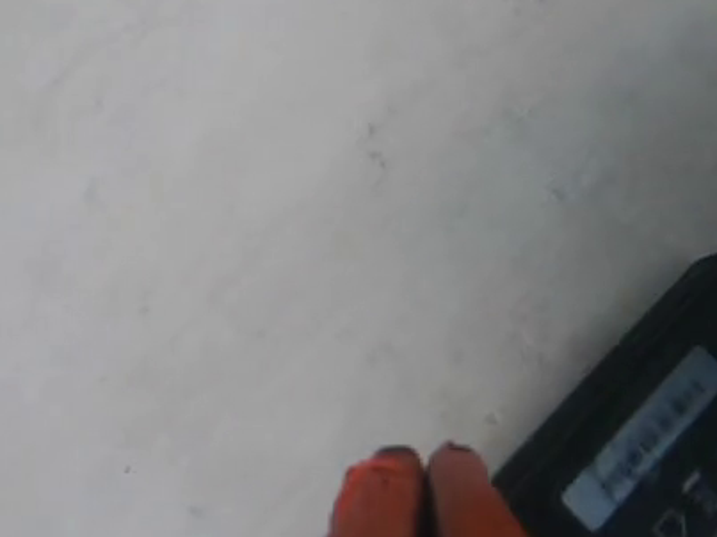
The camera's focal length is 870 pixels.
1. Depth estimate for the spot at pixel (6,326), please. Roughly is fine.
18 centimeters.
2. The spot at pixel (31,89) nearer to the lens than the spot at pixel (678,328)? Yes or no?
No.
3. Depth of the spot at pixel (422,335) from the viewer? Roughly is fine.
18 centimeters.
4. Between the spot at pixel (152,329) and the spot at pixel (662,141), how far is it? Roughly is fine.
12 centimeters.
